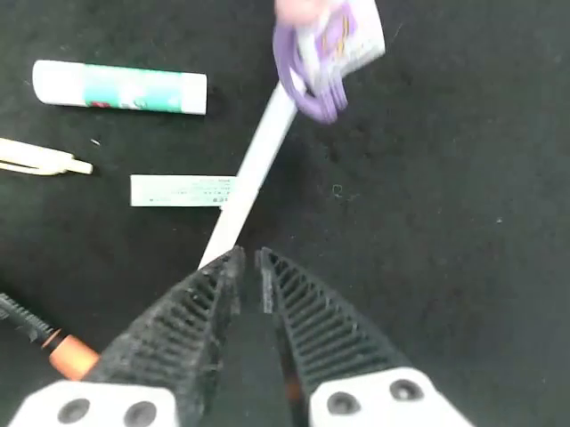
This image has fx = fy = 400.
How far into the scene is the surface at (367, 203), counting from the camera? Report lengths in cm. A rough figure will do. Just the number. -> 25
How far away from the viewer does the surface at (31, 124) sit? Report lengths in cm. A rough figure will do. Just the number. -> 21
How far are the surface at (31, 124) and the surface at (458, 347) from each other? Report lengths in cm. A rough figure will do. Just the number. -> 28
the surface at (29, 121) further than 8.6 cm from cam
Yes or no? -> yes
